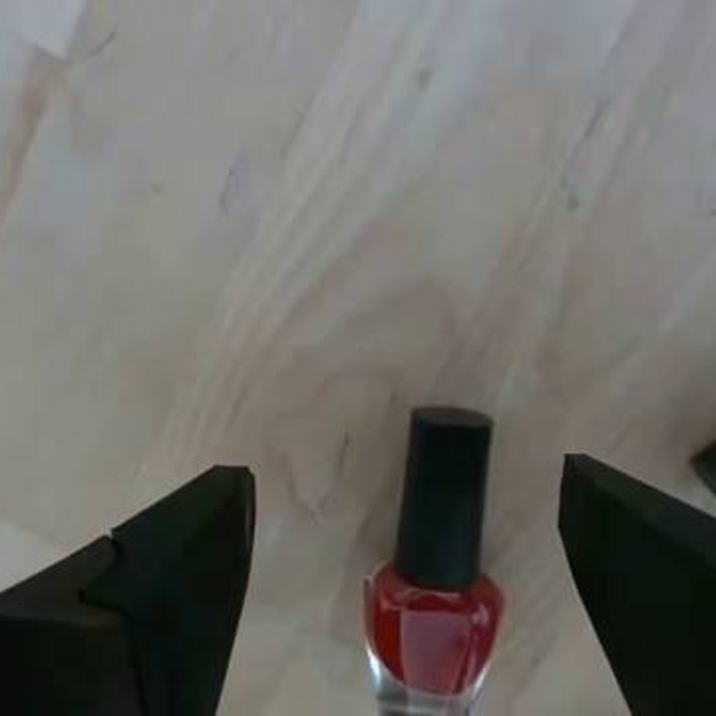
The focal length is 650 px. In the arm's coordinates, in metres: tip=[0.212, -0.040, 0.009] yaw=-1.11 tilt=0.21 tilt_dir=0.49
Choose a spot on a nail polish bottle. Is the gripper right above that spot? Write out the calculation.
Nail polish bottle: pixel (434, 603)
Spot straight below the gripper: (400, 459)
Error right in the picture ≈ 0.006 m
Error up in the picture ≈ -0.028 m
Picture right, in the arm's axes = (cos(yaw), sin(yaw)) = (cos(-1.11), sin(-1.11)) = (0.445, -0.896)
Picture up, in the arm's axes = (-sin(yaw), cos(yaw)) = (0.896, 0.445)
Move = error right × picture right + error up × picture up = 0.006 × (0.445, -0.896) + (-0.028) × (0.896, 0.445) = (-0.022, -0.018) m
Target = tip + move = (0.212, -0.040) + (-0.022, -0.018) = (0.190, -0.058) m
Length of the move = √((-0.022)² + (-0.018)²) = 0.028 m
Lined up (within 0.02 m)? 0.028 ≥ 0.02, so no
